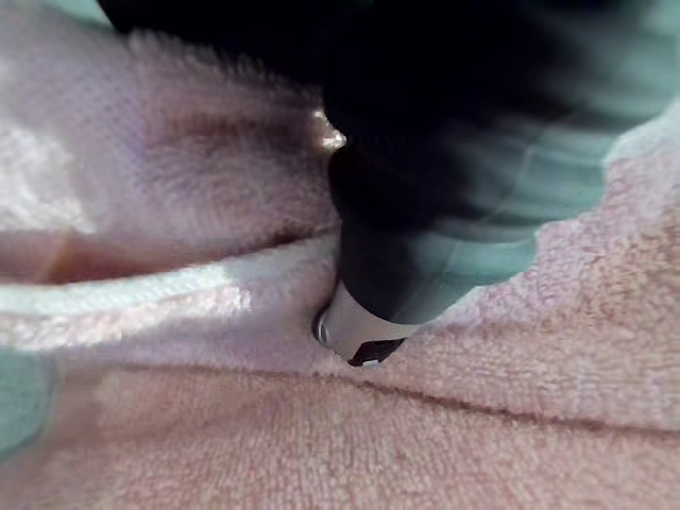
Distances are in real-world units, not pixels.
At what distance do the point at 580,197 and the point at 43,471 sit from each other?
0.20 meters

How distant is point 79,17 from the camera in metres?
0.10

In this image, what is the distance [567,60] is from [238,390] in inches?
4.70

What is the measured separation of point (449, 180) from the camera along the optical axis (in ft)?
0.20

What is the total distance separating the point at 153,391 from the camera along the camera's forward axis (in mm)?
110

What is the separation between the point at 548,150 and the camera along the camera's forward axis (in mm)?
55

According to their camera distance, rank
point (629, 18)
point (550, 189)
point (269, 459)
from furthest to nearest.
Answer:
point (269, 459) → point (550, 189) → point (629, 18)

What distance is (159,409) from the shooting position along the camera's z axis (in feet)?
0.36

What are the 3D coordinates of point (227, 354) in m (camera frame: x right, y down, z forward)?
(-0.040, 0.029, 0.104)

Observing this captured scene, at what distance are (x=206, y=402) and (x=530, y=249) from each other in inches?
4.35

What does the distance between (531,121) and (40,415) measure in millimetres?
174

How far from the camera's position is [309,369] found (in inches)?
4.30

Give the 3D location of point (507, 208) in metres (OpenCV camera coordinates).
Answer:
(0.031, -0.011, 0.063)

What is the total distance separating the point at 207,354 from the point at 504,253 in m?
0.09

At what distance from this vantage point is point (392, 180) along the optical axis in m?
0.07

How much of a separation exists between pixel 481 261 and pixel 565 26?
0.05 m

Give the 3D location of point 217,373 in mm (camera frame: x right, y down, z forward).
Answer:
(-46, 38, 111)

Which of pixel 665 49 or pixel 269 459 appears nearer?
pixel 665 49

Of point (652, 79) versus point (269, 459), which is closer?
point (652, 79)

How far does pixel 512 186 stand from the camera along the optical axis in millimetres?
60

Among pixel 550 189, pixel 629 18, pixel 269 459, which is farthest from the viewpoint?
pixel 269 459

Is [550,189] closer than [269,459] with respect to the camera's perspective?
Yes

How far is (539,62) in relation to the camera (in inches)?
1.74
